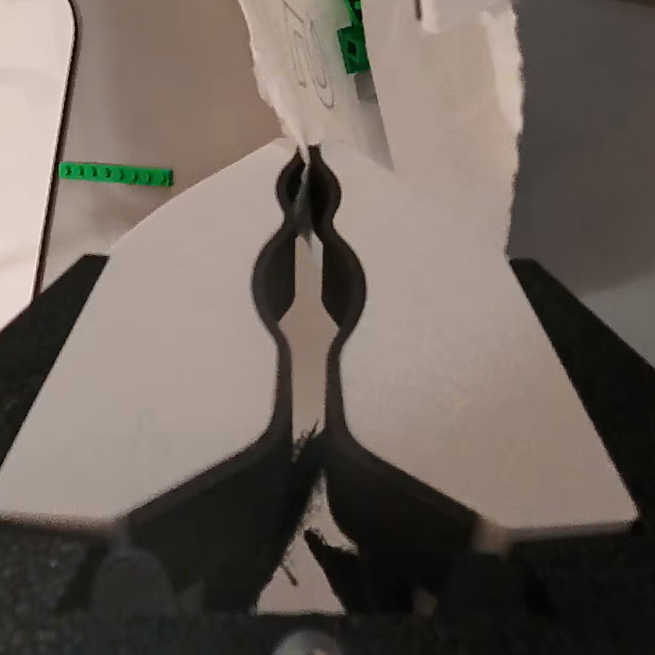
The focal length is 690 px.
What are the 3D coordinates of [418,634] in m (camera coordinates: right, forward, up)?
(0.007, 0.058, -0.022)

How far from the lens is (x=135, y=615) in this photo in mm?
61

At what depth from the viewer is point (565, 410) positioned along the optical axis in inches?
3.08

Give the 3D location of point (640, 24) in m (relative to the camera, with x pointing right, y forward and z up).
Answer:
(0.113, 0.236, 0.111)

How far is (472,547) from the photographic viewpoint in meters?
0.07

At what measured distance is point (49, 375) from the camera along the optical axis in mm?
79

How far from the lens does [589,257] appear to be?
263 mm

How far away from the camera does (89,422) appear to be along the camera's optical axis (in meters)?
0.07

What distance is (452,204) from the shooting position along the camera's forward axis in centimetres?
14.7

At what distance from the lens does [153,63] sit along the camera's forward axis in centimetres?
30.4

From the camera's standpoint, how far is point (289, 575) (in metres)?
0.34
